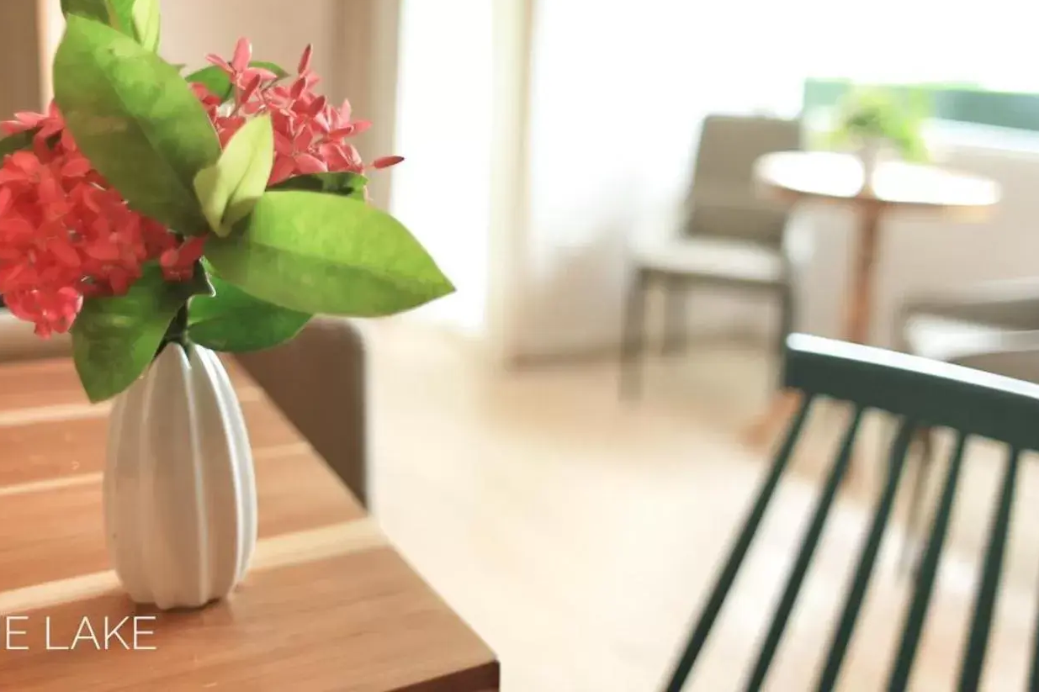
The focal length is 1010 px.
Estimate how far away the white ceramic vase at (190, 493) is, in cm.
74.5
